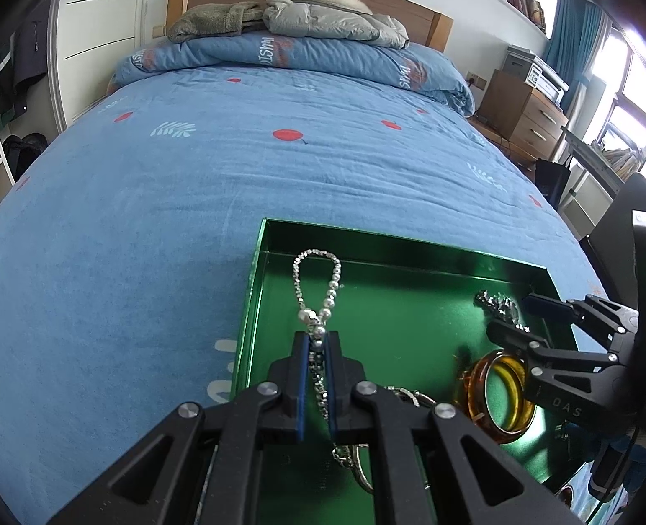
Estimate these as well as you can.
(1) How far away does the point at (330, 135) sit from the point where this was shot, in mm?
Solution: 354 mm
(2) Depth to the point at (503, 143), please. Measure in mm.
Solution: 1133 mm
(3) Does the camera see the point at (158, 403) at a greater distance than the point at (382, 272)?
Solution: No
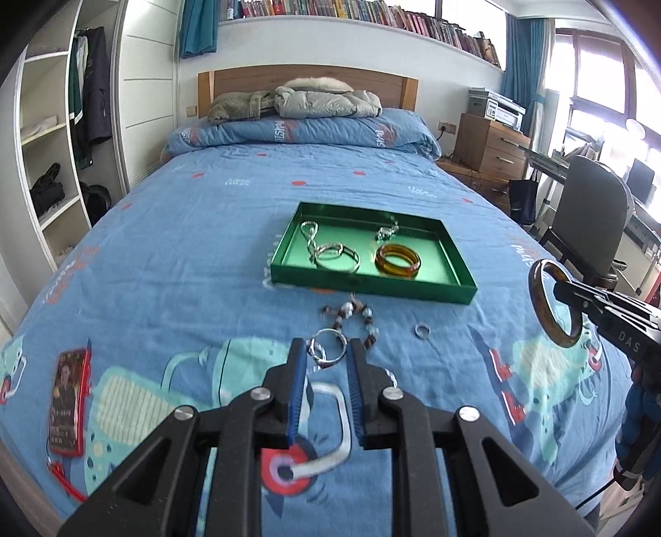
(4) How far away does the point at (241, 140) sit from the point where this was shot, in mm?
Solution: 1142 mm
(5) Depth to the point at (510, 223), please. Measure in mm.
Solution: 660 mm
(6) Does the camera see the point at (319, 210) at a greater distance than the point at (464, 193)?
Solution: No
